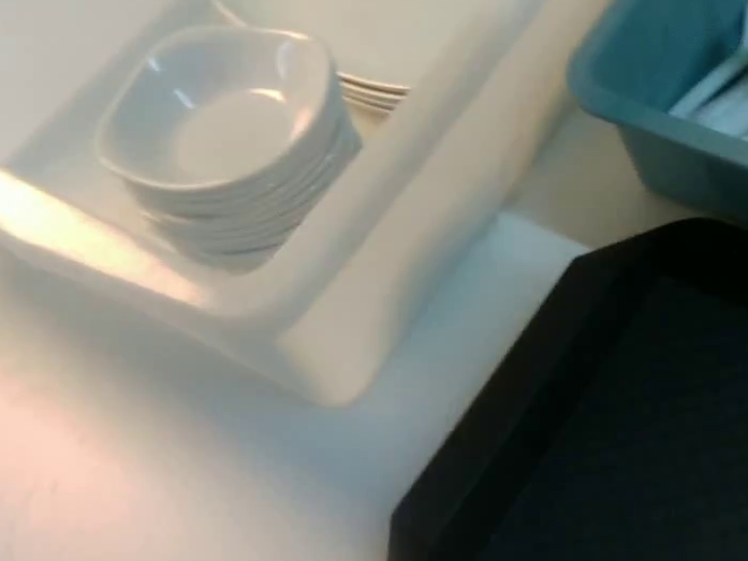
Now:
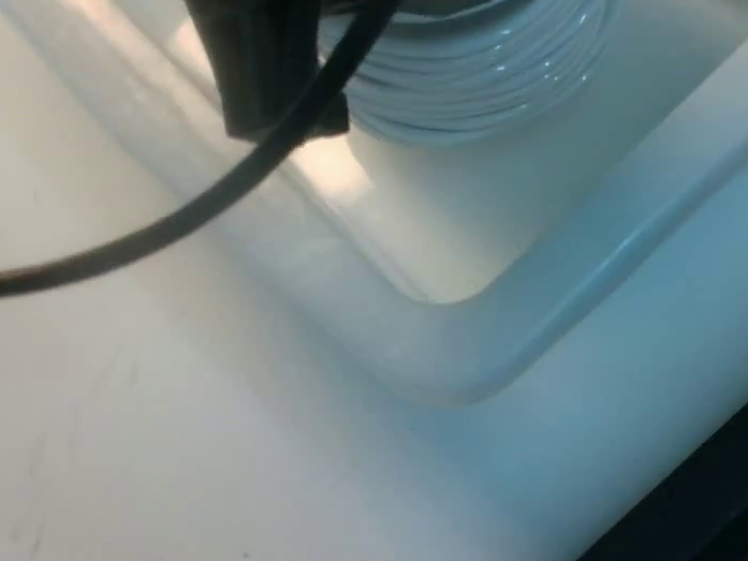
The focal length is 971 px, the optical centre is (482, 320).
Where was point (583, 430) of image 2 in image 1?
[399, 427]
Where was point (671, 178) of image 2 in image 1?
[373, 177]
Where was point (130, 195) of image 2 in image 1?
[35, 367]
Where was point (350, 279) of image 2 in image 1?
[190, 276]
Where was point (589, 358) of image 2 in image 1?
[395, 381]
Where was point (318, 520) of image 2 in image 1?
[212, 545]
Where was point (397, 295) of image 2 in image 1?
[221, 276]
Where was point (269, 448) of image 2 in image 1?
[167, 507]
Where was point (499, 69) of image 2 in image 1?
[283, 189]
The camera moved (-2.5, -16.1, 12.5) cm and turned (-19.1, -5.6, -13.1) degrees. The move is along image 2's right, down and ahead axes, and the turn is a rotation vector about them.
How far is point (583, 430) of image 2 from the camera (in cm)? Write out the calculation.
Match in image 1: (399, 427)
Lens distortion: small
Without the rotation = (399, 427) rotated by (19.1, 5.6, 13.1) degrees = (509, 91)
Parallax in y = 91 - 430 = -339 px
Pixels from centre = 91 - 320 = -229 px
Depth = (focal length · move down - pixels from centre · move ahead) / parallax = (971 · (-16.1) - (-229) · 12.5) / (-339) = (-15633.1 - (-2862.5)) / (-339) = -12770.6 / (-339) = 37.7 cm
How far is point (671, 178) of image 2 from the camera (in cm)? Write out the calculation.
Match in image 1: (373, 177)
Lens distortion: small
Without the rotation = (373, 177) rotated by (19.1, 5.6, 13.1) degrees = (540, -194)
Parallax in y = -194 - 178 = -372 px
Pixels from centre = -194 - 320 = -514 px
Depth = (focal length · move down - pixels from centre · move ahead) / parallax = (971 · (-16.1) - (-514) · 12.5) / (-372) = (-15633.1 - (-6425)) / (-372) = -9208.1 / (-372) = 24.8 cm
